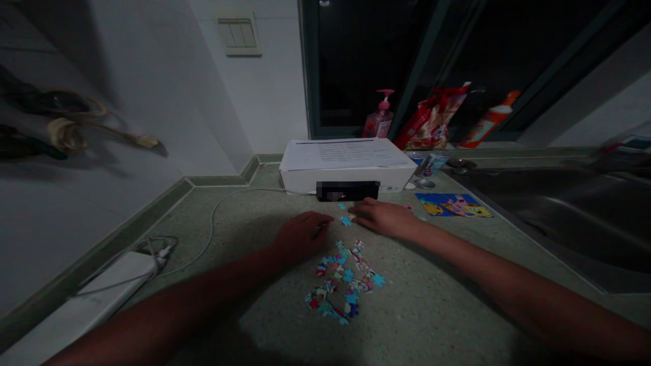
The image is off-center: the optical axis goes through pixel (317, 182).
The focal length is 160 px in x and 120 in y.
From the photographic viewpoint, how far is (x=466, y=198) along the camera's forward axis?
1.465ft

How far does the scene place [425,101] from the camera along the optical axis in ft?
1.679

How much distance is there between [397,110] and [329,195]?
1.722ft

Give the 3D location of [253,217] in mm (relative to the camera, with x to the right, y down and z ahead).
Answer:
(-166, 120, 409)

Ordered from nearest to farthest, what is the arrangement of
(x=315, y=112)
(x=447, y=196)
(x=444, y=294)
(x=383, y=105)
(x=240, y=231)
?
(x=444, y=294) < (x=240, y=231) < (x=447, y=196) < (x=383, y=105) < (x=315, y=112)

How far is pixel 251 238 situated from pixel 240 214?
10.4cm

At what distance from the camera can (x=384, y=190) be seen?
1.506 feet

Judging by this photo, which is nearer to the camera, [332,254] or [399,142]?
[332,254]

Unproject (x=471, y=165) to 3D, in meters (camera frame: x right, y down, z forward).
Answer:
(0.540, -0.078, 0.549)

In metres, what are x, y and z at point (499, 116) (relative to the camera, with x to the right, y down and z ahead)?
(0.604, -0.286, 0.517)

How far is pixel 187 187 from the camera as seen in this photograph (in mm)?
507

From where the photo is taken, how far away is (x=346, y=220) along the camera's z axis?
0.390m

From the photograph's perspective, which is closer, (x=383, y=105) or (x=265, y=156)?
(x=383, y=105)

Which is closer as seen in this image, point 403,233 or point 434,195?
point 403,233

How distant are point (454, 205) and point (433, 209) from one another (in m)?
0.069

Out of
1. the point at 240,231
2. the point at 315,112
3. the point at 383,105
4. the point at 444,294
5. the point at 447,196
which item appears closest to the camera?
the point at 444,294

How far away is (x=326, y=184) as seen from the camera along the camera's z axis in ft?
1.436

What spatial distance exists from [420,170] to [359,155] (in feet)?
0.842

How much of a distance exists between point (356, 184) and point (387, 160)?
0.114 m

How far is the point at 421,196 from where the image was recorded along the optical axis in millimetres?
453

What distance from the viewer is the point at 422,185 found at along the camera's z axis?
49.1 cm

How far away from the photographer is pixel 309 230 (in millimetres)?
296

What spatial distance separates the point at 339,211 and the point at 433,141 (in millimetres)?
469
